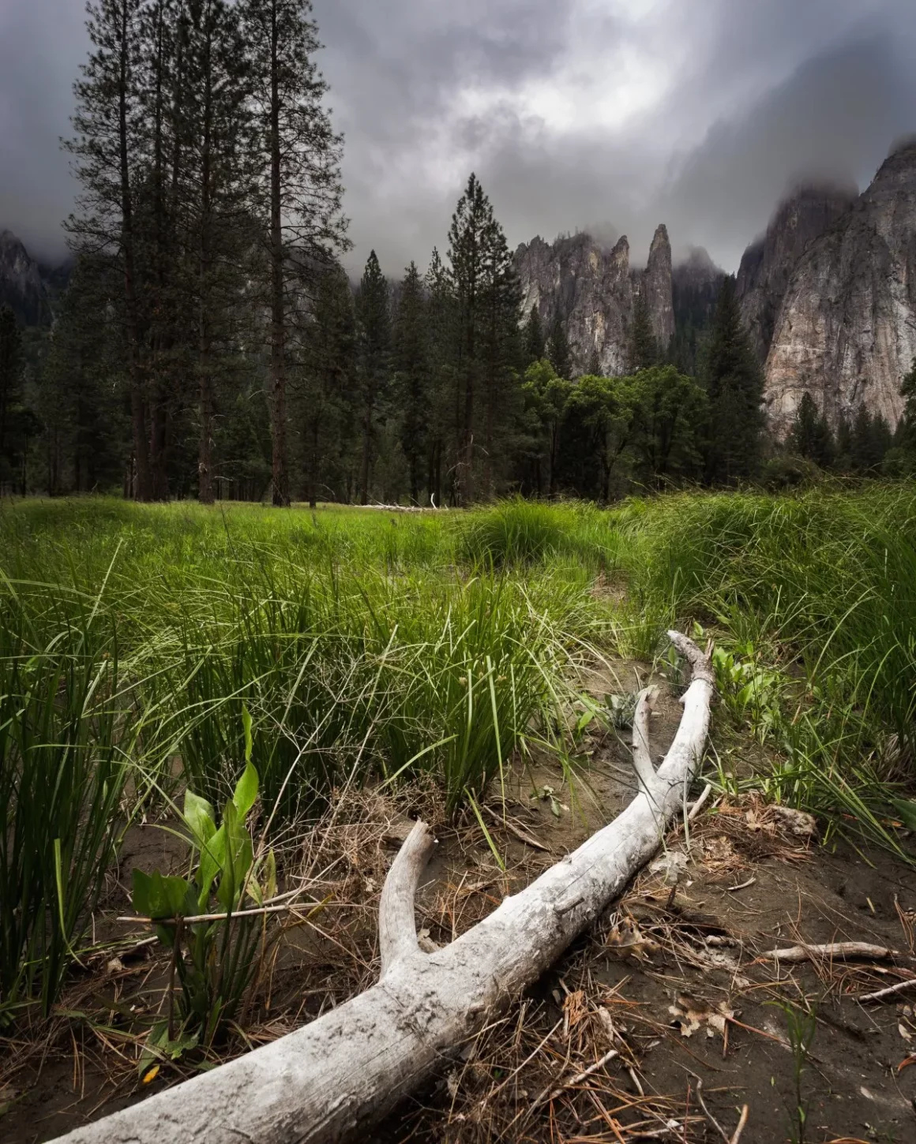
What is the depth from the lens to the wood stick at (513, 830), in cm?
183.6
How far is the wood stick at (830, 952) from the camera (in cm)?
129.5
